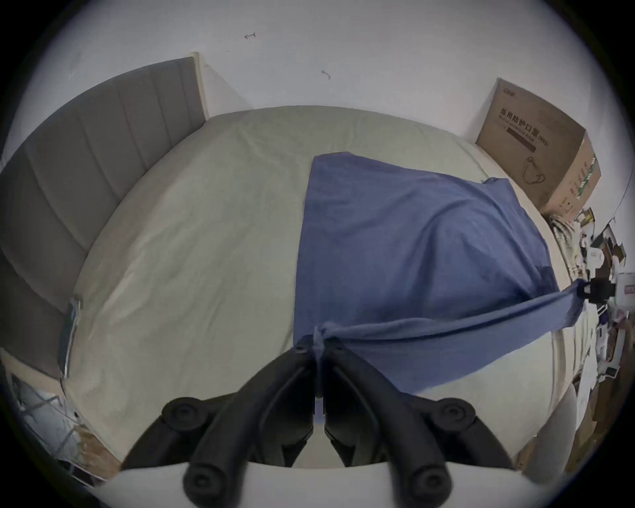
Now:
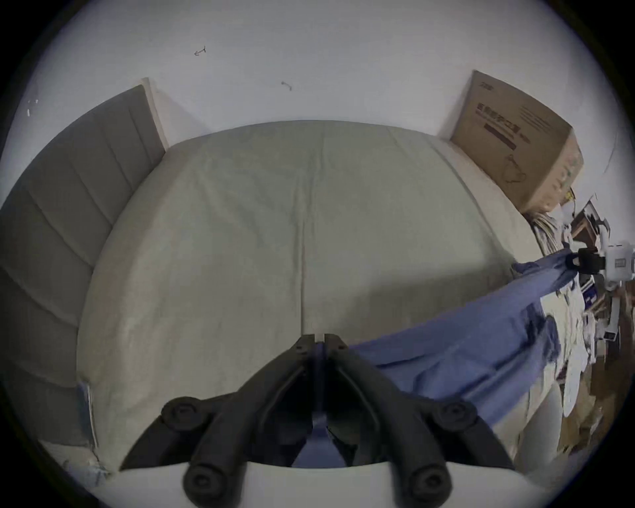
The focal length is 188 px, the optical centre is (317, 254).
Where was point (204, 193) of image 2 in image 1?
[245, 146]
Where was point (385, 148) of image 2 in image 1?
[414, 135]
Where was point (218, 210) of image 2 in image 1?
[258, 157]
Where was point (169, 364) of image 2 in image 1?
[178, 273]
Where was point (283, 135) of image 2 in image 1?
[320, 115]
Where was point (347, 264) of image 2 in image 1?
[378, 203]
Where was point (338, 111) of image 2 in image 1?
[371, 103]
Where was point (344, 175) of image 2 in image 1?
[376, 146]
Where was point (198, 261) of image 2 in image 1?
[233, 189]
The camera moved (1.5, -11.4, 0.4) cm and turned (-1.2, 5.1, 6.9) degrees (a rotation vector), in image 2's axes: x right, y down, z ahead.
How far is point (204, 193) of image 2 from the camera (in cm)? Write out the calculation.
Same point in image 1: (245, 146)
Lens distortion: too large to triangulate
Depth ~ 37.9 cm
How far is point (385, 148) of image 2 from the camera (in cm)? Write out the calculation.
Same point in image 1: (414, 135)
Lens distortion: too large to triangulate
Depth ~ 54.8 cm
